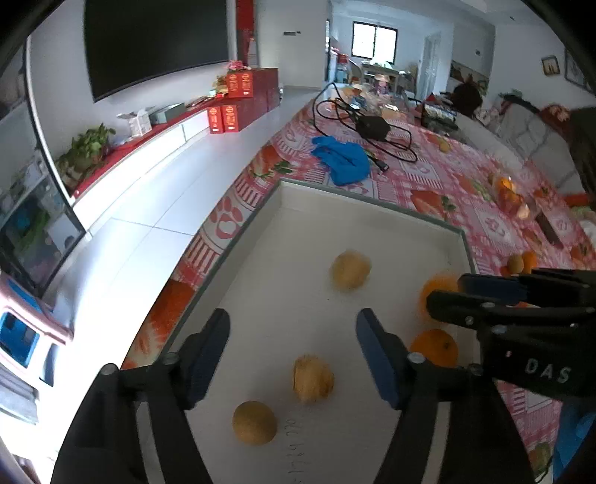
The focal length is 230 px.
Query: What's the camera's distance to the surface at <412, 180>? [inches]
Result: 12.4 in
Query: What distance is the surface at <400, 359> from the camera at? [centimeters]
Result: 7.4 cm
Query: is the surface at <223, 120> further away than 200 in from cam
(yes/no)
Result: no
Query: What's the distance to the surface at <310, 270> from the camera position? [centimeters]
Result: 19.7 cm
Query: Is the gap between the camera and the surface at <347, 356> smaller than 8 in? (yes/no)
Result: yes
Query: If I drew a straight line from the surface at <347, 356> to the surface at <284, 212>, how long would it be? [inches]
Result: 6.3 in
